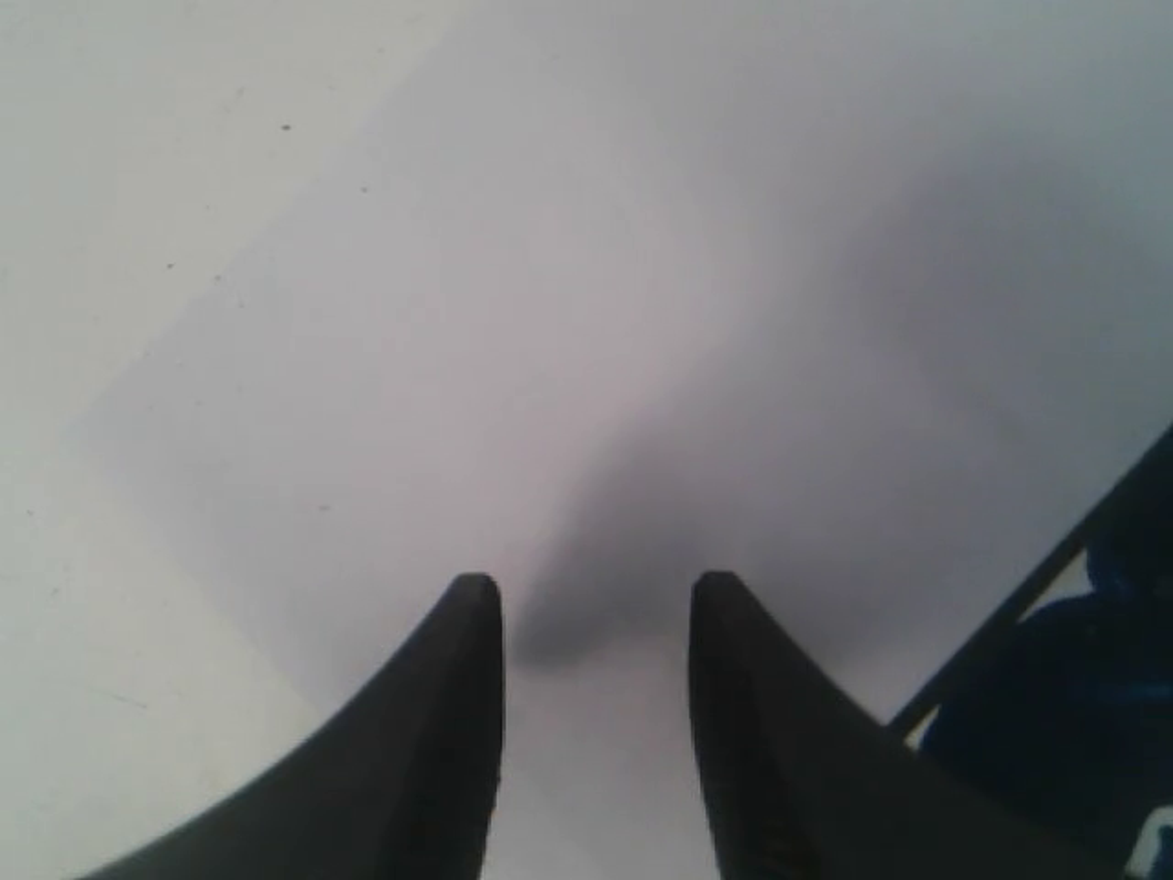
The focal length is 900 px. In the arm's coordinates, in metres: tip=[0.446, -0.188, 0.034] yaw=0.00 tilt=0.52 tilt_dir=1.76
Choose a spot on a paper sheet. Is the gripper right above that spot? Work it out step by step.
Paper sheet: at (550, 274)
Spot straight below the gripper: (601, 632)
Offset right in the picture ≈ -0.008 m
Offset up in the picture ≈ 0.053 m
Picture right, in the arm's axes = (cos(yaw), sin(yaw)) = (cos(0.00), sin(0.00)) = (1.000, 0.000)
Picture up, in the arm's axes = (-sin(yaw), cos(yaw)) = (0.000, 1.000)
Move = offset right × picture right + offset up × picture up = -0.008 × (1.000, 0.000) + 0.053 × (0.000, 1.000) = (-0.008, 0.053) m
Goal = tip + move = (0.446, -0.188) + (-0.008, 0.053) = (0.438, -0.135) m
Distance to move = √((-0.008)² + 0.053²) = 0.054 m
Lined up (within 0.02 m)? 0.054 ≥ 0.02, so no
